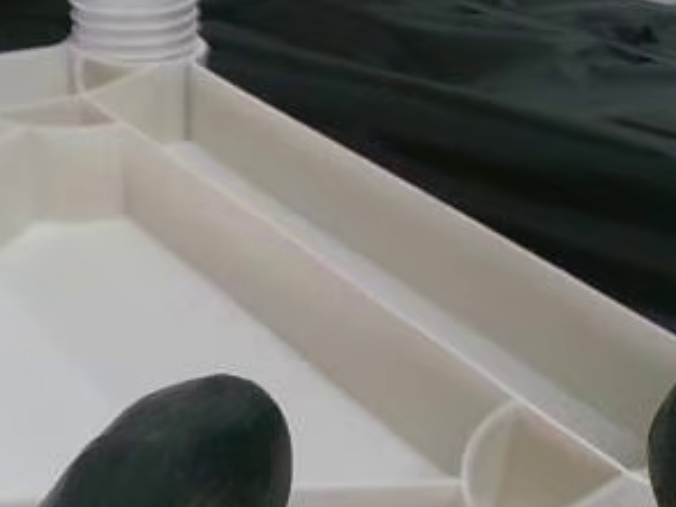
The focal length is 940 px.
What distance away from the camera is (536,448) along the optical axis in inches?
7.67

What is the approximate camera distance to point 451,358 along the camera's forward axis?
210mm

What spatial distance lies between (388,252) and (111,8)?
0.14 metres

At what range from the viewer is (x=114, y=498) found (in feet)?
0.23

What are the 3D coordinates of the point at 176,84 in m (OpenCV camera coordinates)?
(-0.061, -0.064, 0.372)

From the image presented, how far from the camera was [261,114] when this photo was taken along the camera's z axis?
13.61 inches

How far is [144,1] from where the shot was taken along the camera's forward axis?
13.95 inches

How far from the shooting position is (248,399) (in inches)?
3.73

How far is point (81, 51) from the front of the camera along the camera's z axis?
36.5 centimetres

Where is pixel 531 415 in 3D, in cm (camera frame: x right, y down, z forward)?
(4.2, 3.5, 19.6)

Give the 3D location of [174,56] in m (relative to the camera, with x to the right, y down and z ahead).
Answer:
(-0.061, -0.074, 0.367)

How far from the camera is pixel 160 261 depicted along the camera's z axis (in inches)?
11.84

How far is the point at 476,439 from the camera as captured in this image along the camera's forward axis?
7.78 inches
